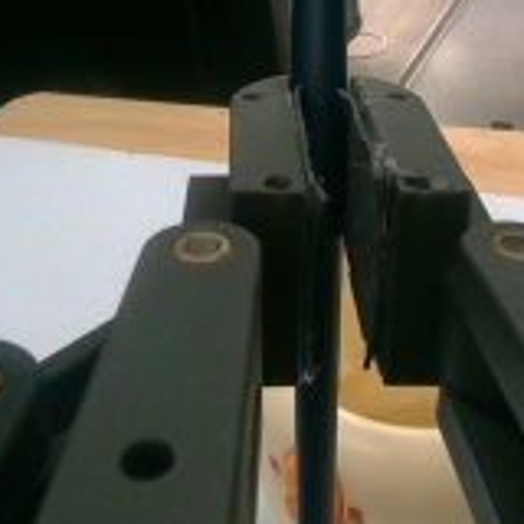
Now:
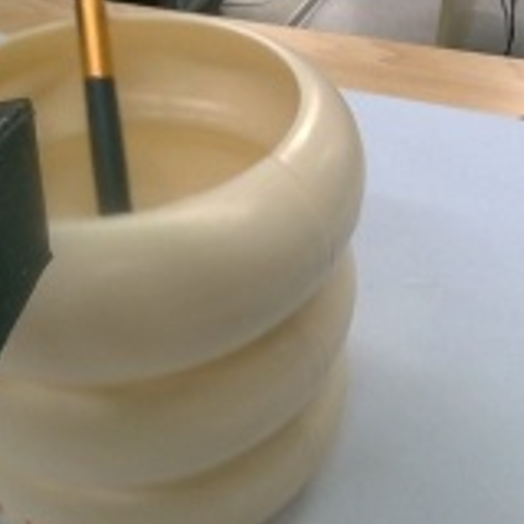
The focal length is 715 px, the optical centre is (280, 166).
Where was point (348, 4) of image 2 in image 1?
[462, 47]
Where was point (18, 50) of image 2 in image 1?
hidden
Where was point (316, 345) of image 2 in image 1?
out of view
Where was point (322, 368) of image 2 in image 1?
out of view
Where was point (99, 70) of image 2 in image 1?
hidden
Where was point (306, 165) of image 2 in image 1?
out of view
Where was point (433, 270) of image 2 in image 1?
out of view
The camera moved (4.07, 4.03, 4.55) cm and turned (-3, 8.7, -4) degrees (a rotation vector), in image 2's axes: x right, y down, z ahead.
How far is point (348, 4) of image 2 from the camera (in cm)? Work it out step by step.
Match in image 1: (462, 47)
Lens distortion: small
Without the rotation = (462, 47) rotated by (3, -8.7, 4) degrees = (360, 21)
Parallax in y = 21 - 4 = 17 px
Pixels from centre = 21 - 166 = -145 px
Depth = (focal length * move down - pixels from centre * move ahead) / parallax = (715 * 4.03 - (-145) * 4.55) / 17 = (2881.45 - (-659.75)) / 17 = 3541.2 / 17 = 208.3 cm
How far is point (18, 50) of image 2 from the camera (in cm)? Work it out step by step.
Match in image 1: hidden, so can't triangulate
Estimated depth ~ 16.7 cm
